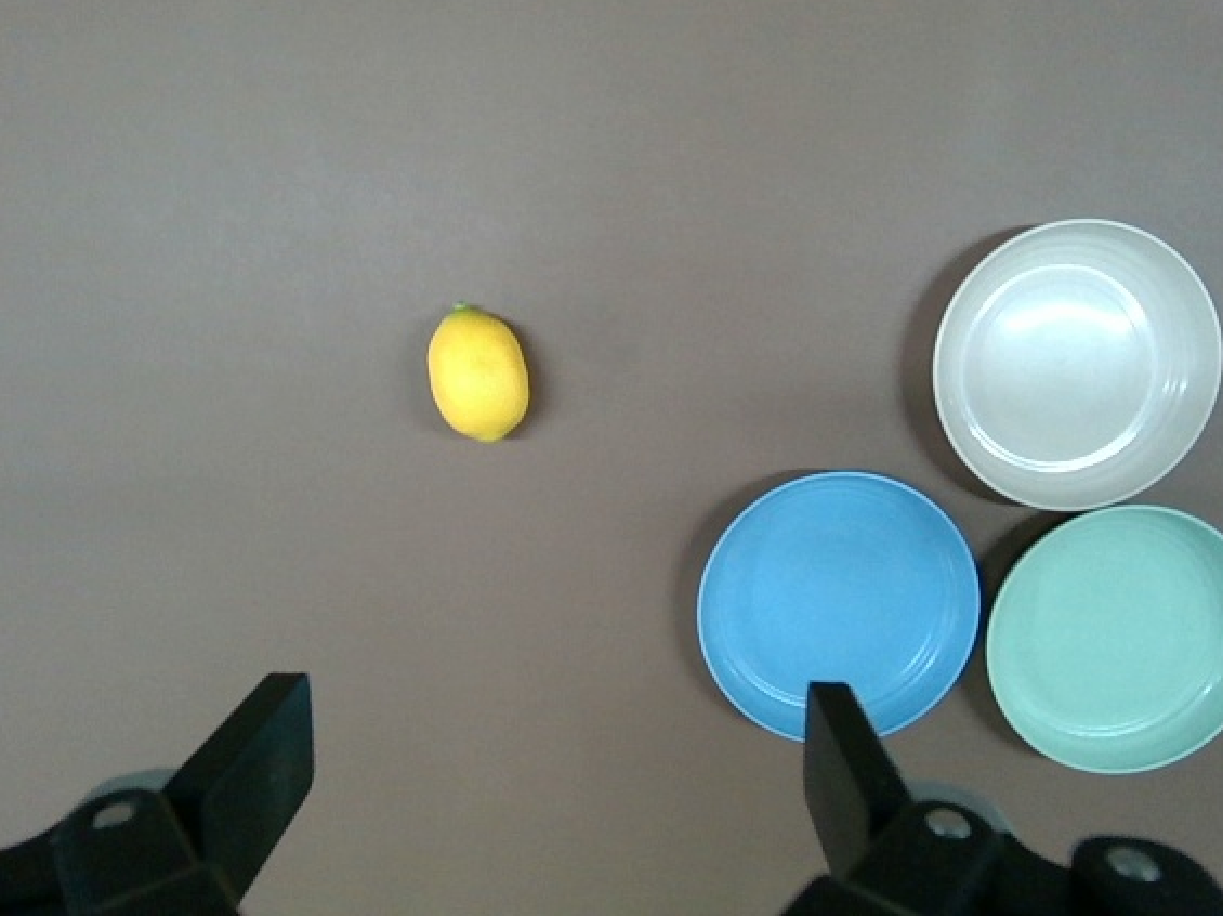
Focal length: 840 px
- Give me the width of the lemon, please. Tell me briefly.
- Close to 2.5 inches.
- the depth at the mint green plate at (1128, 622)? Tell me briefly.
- Close to 23.5 inches.
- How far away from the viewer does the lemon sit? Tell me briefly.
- Approximately 20.8 inches.
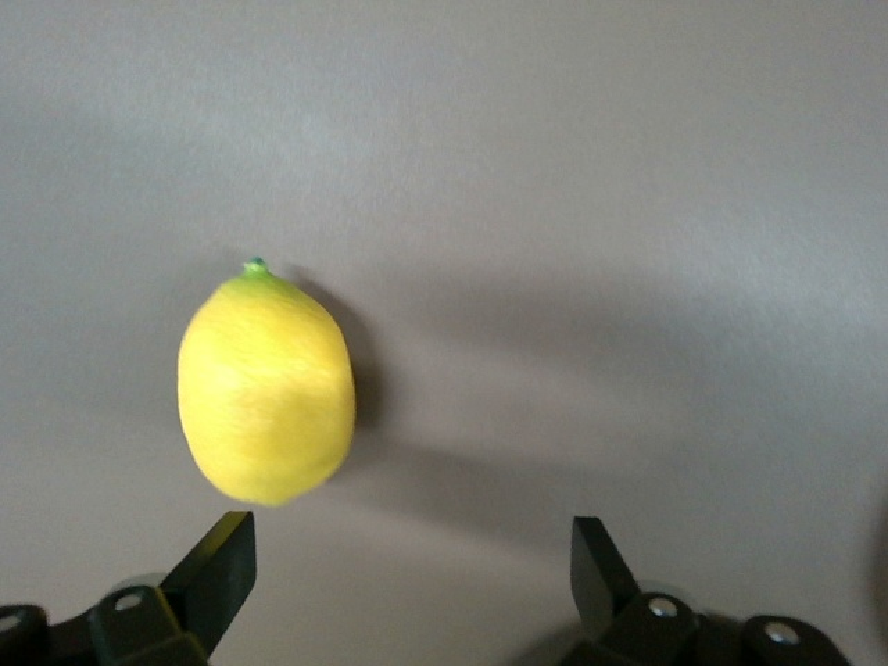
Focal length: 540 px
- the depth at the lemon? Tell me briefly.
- Close to 7.2 inches.
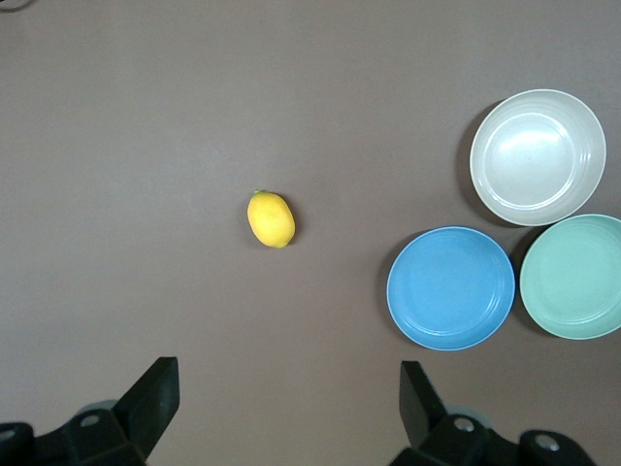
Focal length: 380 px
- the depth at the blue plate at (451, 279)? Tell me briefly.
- Close to 23.4 inches.
